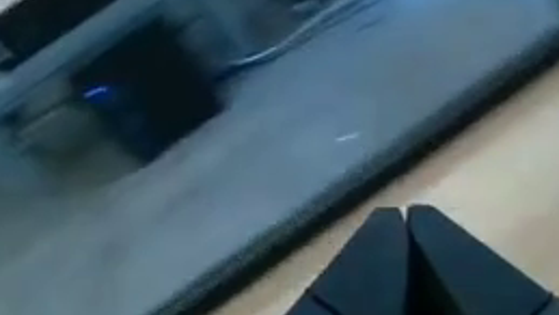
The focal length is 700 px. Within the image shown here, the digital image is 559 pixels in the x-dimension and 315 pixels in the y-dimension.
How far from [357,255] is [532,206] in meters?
0.350

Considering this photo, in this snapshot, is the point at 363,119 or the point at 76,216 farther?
the point at 76,216

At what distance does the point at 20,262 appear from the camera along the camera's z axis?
8.706 feet

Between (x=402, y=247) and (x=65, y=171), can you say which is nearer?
(x=402, y=247)

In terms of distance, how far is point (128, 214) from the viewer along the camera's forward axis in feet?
8.332

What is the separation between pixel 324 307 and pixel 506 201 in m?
0.373

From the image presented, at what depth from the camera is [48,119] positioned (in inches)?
147.83

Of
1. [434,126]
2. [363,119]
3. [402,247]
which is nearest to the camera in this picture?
[402,247]

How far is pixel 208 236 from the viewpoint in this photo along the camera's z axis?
84.91 inches

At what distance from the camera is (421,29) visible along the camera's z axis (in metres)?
2.519

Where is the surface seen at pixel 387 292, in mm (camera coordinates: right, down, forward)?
(12, 14, 76)

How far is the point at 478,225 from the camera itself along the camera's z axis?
1.369 ft

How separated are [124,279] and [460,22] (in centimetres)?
142.0

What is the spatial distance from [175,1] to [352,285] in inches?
134.92

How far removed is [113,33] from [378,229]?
3254 millimetres

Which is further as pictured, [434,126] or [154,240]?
[154,240]

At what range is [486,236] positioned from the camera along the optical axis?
40.7cm

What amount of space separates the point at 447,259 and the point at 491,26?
92.90 inches

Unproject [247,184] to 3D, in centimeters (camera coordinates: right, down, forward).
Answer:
(-10.0, 8.5, 228.8)

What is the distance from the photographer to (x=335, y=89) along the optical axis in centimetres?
248.1

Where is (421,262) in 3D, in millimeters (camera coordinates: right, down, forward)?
(18, 13, 87)

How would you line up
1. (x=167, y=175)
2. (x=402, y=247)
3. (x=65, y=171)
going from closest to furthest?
(x=402, y=247)
(x=167, y=175)
(x=65, y=171)

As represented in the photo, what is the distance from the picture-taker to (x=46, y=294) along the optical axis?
236.7 centimetres
